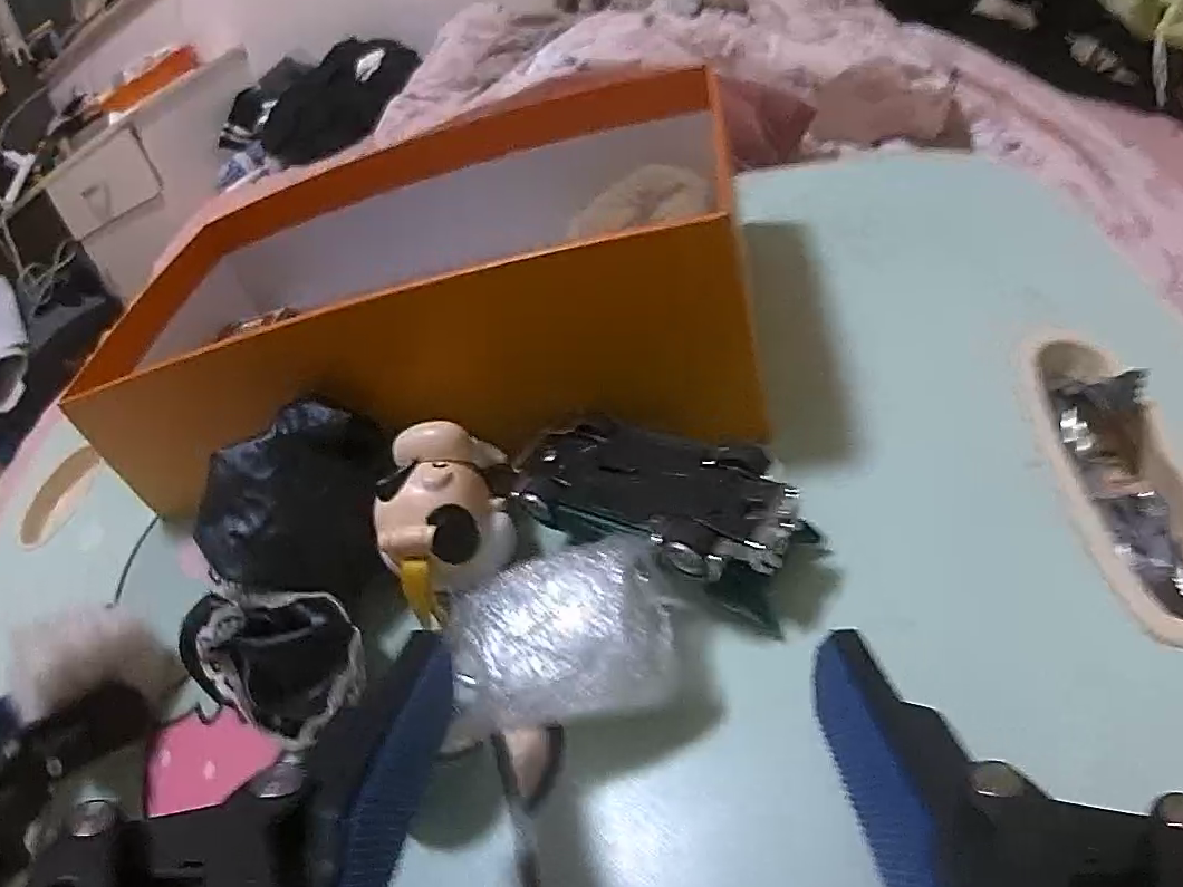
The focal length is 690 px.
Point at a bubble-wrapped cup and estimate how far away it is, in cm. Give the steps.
Location: (564, 633)
Edge pixels: (554, 552), (574, 720)
Size in pixels = sqrt((574 - 554)**2 + (720 - 552)**2) = 169 px
Physical size ~ 3.7 cm
Distance = focal length * physical size / size in pixels = 690 * 3.7 / 169 = 15.1 cm
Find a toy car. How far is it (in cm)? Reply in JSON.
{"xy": [675, 499], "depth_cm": 15.8}
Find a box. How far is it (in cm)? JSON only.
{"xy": [463, 331], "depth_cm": 17.9}
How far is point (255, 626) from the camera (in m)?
0.152
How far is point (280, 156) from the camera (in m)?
1.177
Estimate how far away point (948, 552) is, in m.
0.158
